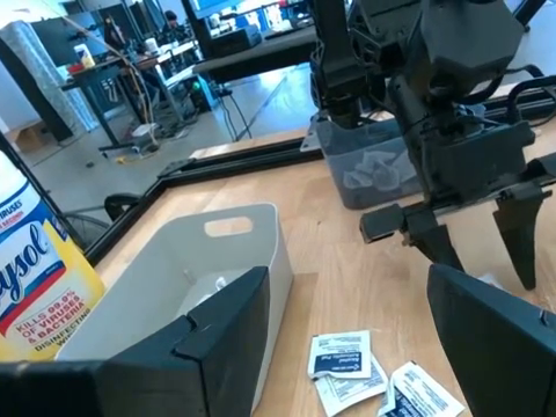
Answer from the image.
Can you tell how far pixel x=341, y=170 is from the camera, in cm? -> 44.7
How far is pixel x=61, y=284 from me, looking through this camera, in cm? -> 33.8
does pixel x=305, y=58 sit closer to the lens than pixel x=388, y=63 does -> no
